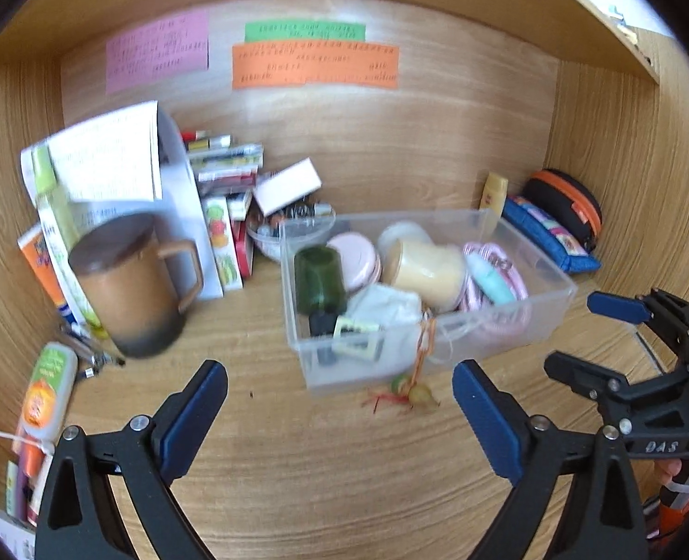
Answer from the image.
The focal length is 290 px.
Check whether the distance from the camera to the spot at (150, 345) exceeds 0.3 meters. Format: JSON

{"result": false}

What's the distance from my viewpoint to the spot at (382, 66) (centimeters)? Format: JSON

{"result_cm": 29.1}

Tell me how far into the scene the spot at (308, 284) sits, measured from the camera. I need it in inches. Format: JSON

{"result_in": 8.8}

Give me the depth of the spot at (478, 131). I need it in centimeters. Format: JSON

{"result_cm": 37.0}

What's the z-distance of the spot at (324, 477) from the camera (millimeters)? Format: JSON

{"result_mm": 159}

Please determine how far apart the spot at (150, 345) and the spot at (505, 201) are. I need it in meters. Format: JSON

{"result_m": 0.524}

